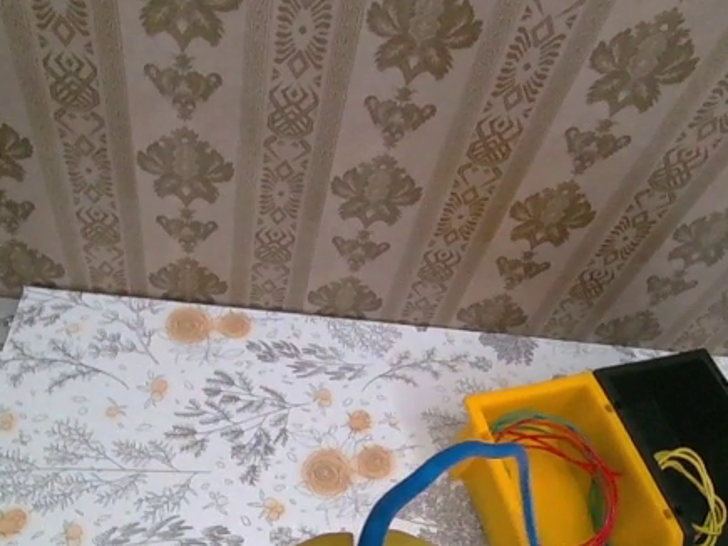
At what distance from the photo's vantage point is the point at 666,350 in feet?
2.214

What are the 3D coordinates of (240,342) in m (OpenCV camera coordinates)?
(-0.111, 0.062, 0.578)

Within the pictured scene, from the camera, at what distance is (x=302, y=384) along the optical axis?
0.564 meters

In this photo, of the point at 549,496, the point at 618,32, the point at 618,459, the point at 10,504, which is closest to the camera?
the point at 618,32

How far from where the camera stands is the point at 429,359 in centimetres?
60.8

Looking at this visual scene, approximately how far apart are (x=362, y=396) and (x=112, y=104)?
12.02 inches

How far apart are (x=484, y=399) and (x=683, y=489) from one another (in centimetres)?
21.7

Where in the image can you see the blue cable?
[379,535]

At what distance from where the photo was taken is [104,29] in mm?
395

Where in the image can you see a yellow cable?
[697,484]

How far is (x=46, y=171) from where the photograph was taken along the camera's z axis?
47.7 cm

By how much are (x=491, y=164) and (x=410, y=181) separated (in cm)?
5.9

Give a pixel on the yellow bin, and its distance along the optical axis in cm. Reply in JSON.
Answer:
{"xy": [563, 427], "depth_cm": 52.6}

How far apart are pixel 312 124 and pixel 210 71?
0.075 m

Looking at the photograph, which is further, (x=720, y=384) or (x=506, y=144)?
(x=720, y=384)

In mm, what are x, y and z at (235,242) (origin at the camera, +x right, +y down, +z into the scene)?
(-107, -25, 541)

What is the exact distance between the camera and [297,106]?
442 millimetres

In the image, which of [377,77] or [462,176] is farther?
[462,176]

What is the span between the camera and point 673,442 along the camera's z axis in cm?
59.5

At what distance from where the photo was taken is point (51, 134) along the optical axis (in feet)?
1.484
